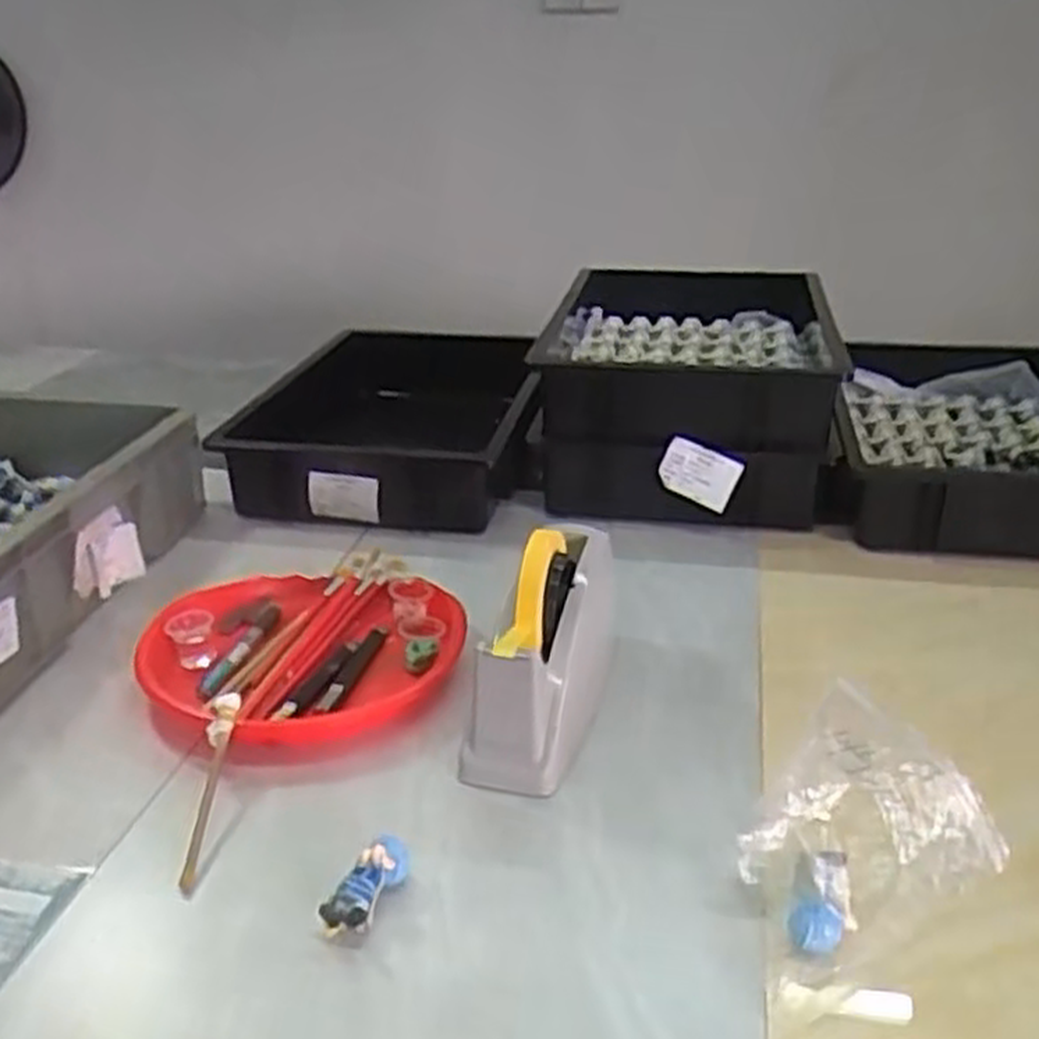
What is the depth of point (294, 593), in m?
0.76
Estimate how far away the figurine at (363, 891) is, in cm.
57.2
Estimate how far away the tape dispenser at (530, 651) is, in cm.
74.1
